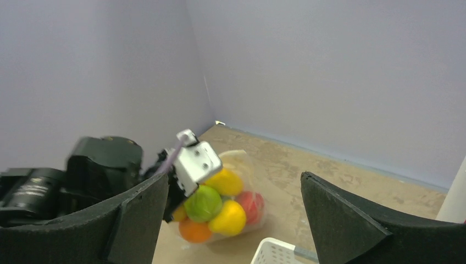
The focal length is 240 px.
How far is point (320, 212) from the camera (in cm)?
11.4
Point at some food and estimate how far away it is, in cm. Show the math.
Position in the image: (194, 231)
Edge pixels: (179, 228), (211, 235)
Size in the image = √((211 − 179)² + (235 − 228)²) = 33 px
True size ≈ 6.8 cm
Depth = focal length × true size ÷ size in the image = 240 × 6.8 ÷ 33 = 49.5 cm
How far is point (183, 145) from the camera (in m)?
0.30
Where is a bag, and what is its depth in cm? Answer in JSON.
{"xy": [222, 212], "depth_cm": 48.4}
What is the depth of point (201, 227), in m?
0.47
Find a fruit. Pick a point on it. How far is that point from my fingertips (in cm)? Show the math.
Where the fingertips would meet: at (234, 177), depth ≈ 14.8 cm
Fruit: at (227, 225), depth ≈ 47.7 cm
Forward = object depth − fingertip depth = 47.7 − 14.8 = 32.9 cm
Right of the fingertips ≈ -1.9 cm
Down from the fingertips ≈ 15.4 cm
Total distance = √(forward² + right² + down²) = √(32.9² + (-1.9)² + 15.4²) = 36.4 cm
